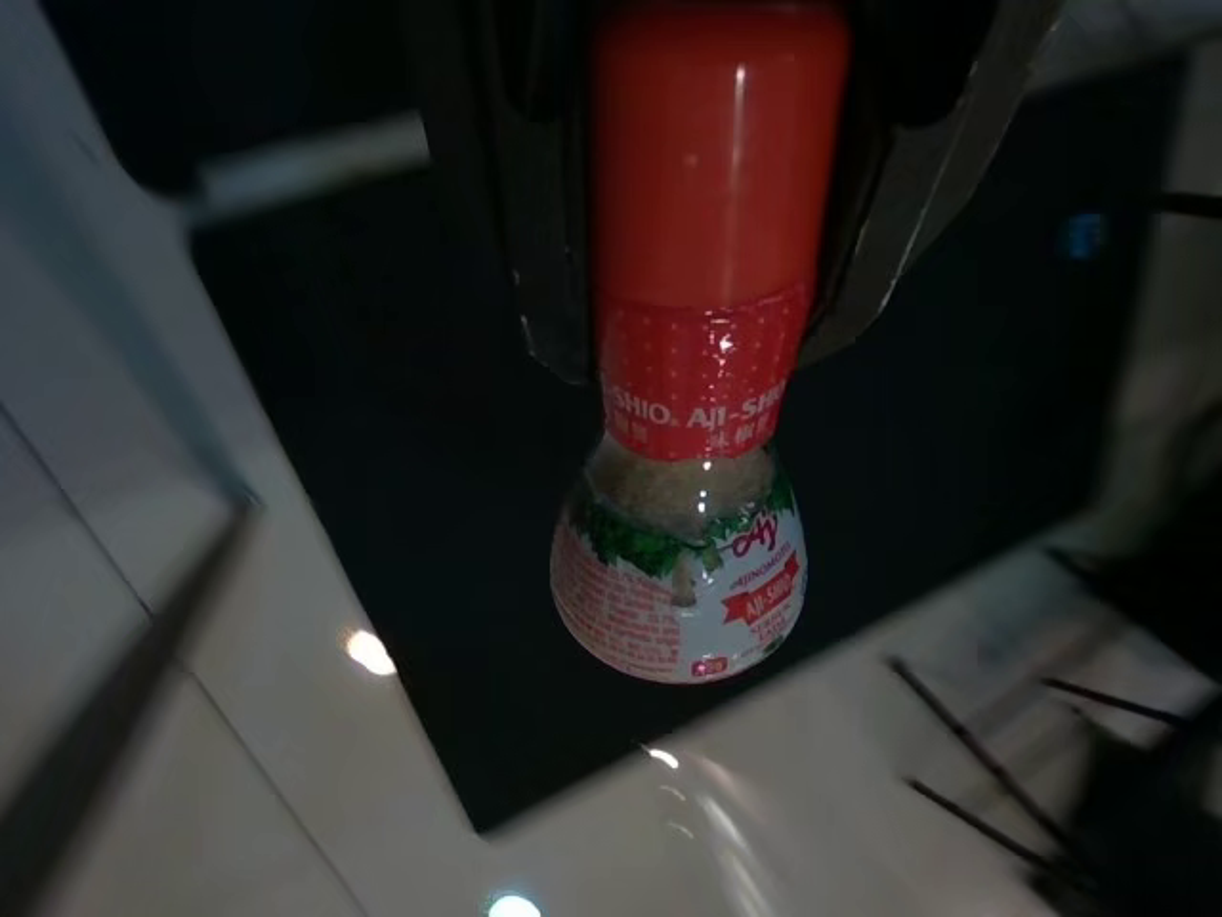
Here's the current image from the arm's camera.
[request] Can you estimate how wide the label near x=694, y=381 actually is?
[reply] Just about 21mm.
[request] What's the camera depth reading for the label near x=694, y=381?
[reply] The depth is 77mm.
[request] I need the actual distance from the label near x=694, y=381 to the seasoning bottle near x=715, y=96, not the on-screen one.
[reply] roughly 27mm
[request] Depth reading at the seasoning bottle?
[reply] I'd estimate 61mm.
